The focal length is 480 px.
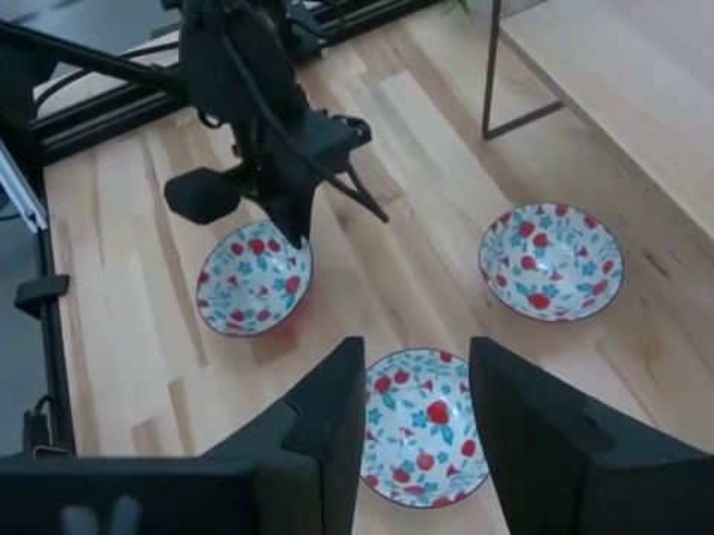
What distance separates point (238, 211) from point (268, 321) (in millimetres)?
160

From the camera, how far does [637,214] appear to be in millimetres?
483

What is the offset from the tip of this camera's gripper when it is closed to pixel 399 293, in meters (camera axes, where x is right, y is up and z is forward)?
(0.029, -0.007, 0.375)

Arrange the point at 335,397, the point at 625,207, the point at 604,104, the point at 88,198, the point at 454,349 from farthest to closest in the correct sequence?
the point at 88,198 → the point at 625,207 → the point at 454,349 → the point at 604,104 → the point at 335,397

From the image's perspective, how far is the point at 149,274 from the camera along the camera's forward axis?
1.782ft

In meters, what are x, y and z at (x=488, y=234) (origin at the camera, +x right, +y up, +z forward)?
(0.120, 0.030, 0.436)

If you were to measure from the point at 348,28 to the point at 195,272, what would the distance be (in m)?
0.41

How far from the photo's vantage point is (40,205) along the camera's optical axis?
60.8 cm

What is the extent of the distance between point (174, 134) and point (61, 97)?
215 mm

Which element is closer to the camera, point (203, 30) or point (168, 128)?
point (203, 30)

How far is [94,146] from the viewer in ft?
2.17

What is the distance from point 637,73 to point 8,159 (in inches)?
26.74

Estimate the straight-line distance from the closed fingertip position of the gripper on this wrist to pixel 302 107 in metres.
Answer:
0.30

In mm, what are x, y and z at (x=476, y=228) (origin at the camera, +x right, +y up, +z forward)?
(127, 41, 506)

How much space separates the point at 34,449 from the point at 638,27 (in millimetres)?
628

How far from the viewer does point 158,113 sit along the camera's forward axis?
2.184ft

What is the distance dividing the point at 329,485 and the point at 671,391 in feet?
1.44

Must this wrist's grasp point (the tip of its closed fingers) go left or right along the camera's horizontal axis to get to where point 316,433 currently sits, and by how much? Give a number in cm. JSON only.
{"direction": "left", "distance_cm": 1.9}

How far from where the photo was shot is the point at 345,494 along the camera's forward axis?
0.08 m

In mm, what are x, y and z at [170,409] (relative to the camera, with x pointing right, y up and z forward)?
(-178, -136, 462)

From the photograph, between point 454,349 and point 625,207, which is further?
point 625,207

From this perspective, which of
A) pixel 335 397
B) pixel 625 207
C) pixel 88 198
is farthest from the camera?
pixel 88 198

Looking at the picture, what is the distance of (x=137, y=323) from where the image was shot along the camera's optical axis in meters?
0.51

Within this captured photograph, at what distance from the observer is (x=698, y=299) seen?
1.415ft

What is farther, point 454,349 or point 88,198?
point 88,198

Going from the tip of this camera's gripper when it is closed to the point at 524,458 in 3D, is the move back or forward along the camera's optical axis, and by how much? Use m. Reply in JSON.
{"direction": "back", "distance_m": 0.033}

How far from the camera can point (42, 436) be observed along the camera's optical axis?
43.6 centimetres
